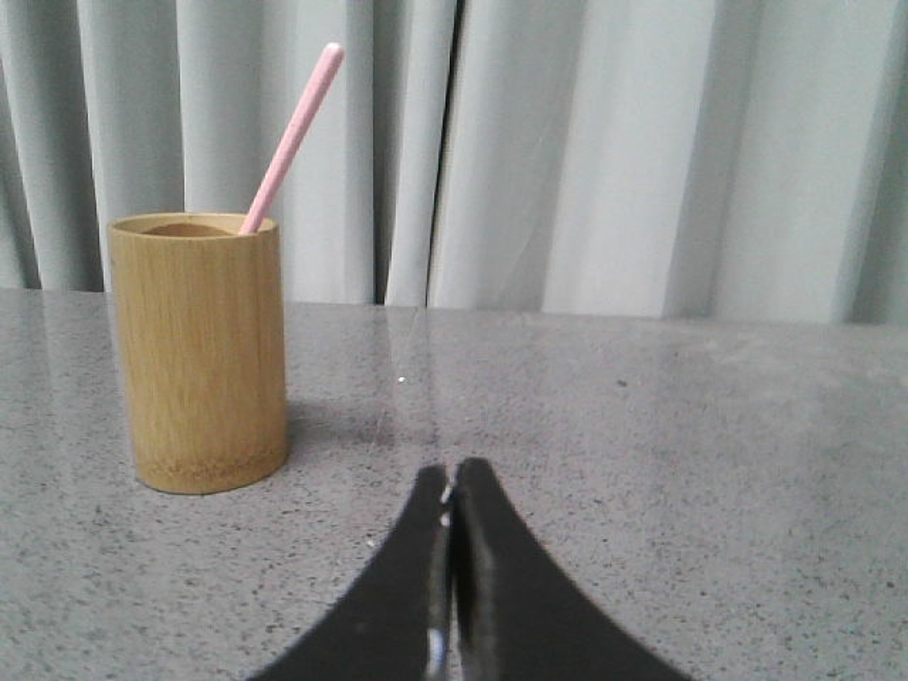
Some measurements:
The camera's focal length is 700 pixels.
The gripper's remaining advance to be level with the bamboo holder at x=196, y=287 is 201 millimetres.
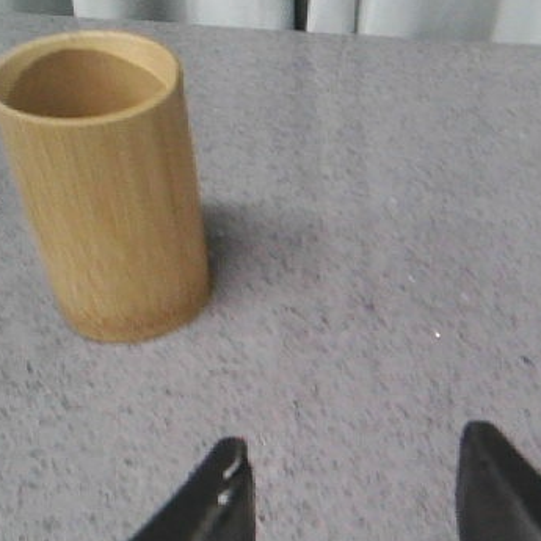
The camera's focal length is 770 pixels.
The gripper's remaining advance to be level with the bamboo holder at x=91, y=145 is 196 millimetres.
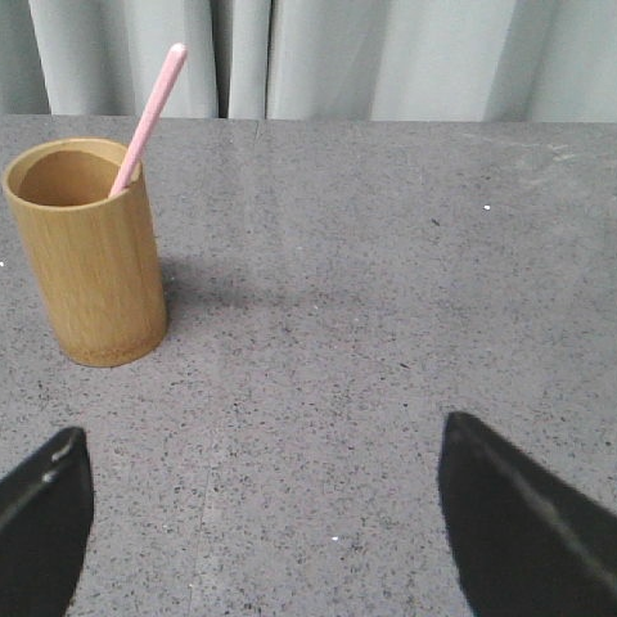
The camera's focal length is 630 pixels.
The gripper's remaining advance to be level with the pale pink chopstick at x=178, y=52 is 210 millimetres.
